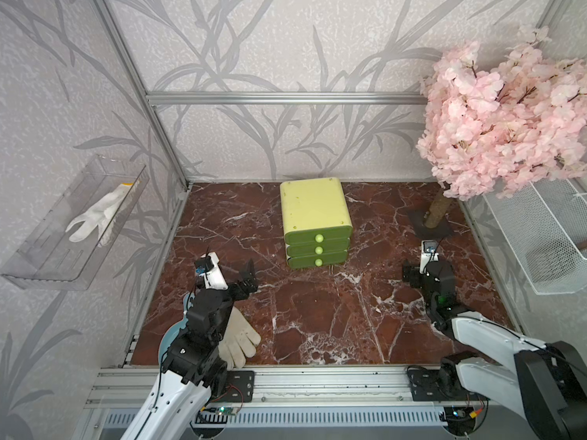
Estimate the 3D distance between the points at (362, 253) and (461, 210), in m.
0.478
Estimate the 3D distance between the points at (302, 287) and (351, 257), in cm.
20.4
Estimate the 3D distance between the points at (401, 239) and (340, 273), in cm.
27.3
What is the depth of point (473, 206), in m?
1.178
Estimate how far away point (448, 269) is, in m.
0.685
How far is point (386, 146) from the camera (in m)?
1.150
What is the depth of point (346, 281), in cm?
94.5
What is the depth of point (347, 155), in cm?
118.1
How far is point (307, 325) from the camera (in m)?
0.855
